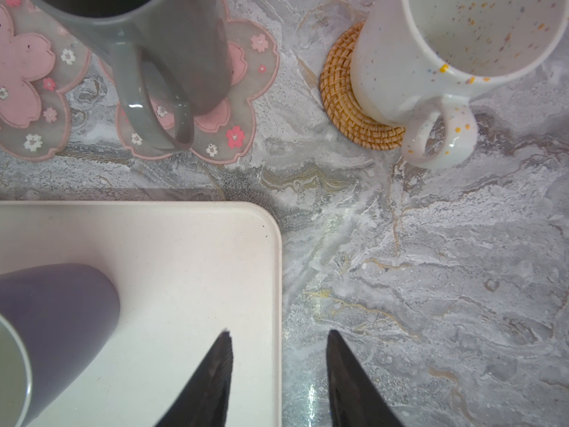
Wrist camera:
[INFO] sideways move to the rattan coaster at [374, 135] (mm; positive means left): -89
[INFO] the dark grey cup at [160, 42] from gripper fingertips (mm): 136
[INFO] the pink flower coaster at [9, 61] left/right of gripper: left
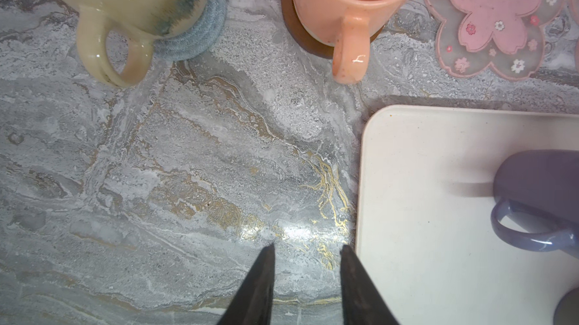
[INFO] sideways move to the blue-grey woven coaster at [183, 47] (mm; positive means left): +119
[INFO] the dark brown disc coaster at [311, 45] from gripper fingertips (mm): 181
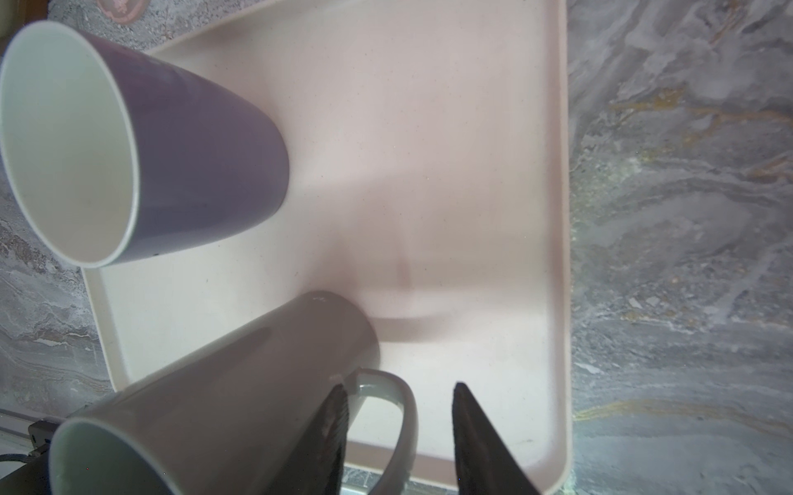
[INFO] sideways move to the dark grey mug at [202, 430] (mm; use signs: + is left): +59
[INFO] the lavender mug at [147, 163] from gripper fingertips (mm): 117
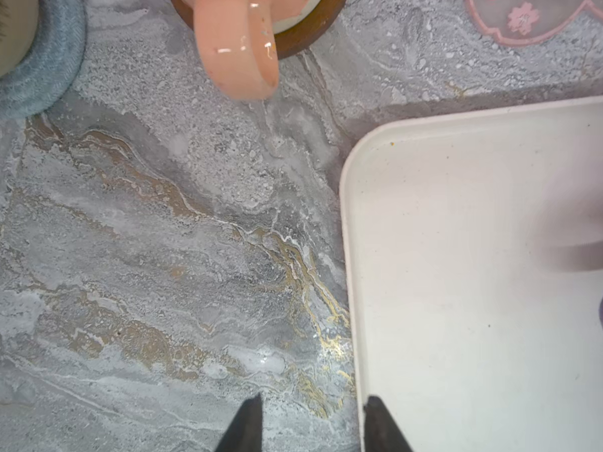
[INFO] sideways move to the blue-grey coaster at [27, 90] (mm; positive means left): +170
[INFO] the brown coaster at [308, 30] from gripper fingertips (mm): 172
